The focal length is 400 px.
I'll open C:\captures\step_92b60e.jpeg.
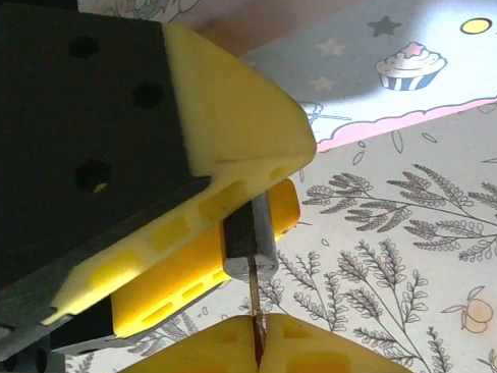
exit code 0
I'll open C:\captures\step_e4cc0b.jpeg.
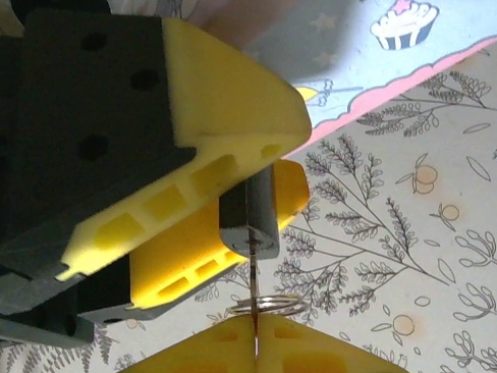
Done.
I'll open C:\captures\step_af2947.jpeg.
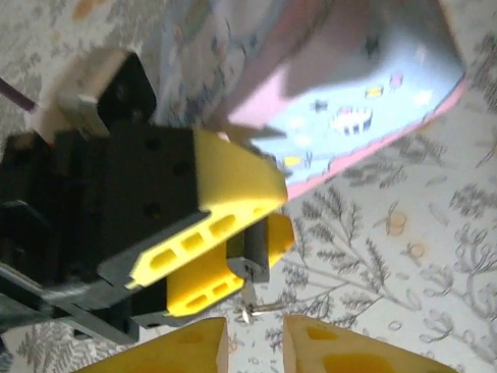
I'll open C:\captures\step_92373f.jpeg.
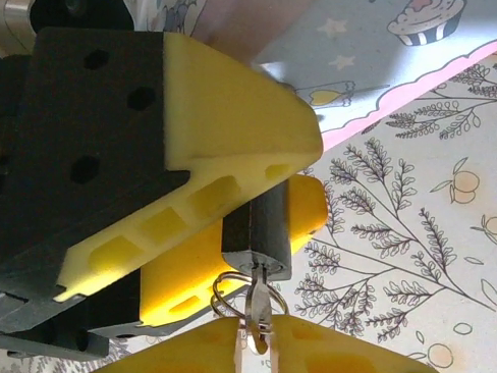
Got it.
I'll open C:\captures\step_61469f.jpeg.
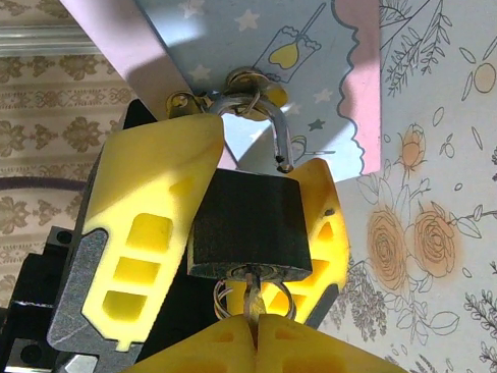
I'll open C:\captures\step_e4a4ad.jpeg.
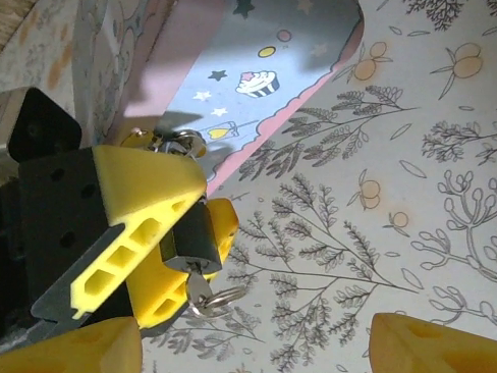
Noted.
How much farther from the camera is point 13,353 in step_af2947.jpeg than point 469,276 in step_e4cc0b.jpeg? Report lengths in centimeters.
20.4 cm
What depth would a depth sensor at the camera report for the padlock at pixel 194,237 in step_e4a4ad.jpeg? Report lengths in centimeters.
15.3 cm
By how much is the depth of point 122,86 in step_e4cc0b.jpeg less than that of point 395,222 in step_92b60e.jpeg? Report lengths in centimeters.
10.2 cm
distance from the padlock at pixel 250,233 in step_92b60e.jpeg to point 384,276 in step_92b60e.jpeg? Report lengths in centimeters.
10.9 cm
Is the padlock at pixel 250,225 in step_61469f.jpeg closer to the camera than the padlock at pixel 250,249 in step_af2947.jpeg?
Yep
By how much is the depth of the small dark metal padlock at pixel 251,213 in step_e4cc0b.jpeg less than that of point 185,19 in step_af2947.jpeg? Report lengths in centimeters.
11.3 cm
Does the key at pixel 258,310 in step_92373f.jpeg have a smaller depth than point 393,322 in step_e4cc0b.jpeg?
Yep
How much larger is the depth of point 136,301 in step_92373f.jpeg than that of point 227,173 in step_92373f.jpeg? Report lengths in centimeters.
3.4 cm
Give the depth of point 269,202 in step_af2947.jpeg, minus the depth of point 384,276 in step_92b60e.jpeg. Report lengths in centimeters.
-3.5 cm
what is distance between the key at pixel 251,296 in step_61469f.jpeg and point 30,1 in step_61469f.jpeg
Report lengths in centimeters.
75.7 cm
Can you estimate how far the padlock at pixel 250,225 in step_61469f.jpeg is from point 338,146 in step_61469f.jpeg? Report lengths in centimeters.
9.5 cm
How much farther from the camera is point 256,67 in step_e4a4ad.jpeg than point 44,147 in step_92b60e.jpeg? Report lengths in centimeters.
8.0 cm
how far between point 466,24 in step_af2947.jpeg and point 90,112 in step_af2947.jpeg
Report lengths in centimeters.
21.8 cm
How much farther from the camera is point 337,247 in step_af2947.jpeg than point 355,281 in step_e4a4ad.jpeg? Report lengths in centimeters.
5.1 cm
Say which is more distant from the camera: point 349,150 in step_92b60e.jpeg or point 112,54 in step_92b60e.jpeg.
Point 349,150 in step_92b60e.jpeg
